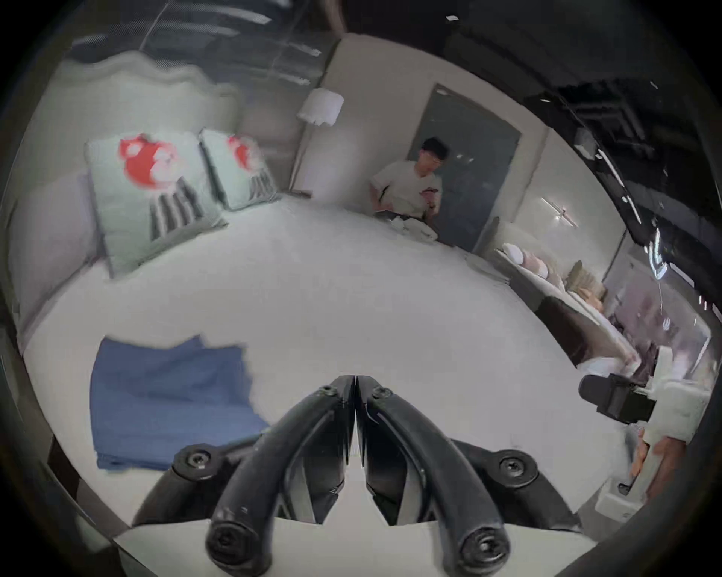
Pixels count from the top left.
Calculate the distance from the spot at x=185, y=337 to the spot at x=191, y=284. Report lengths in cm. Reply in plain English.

From the spot at x=185, y=337 to the spot at x=191, y=284 it is 14.5 cm.

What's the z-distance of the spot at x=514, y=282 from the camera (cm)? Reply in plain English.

Along the camera's viewing axis, the spot at x=514, y=282 is 207.0 cm out.

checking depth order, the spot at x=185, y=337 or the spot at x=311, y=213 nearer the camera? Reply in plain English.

The nearer to the camera, of the spot at x=185, y=337 and the spot at x=311, y=213, is the spot at x=185, y=337.

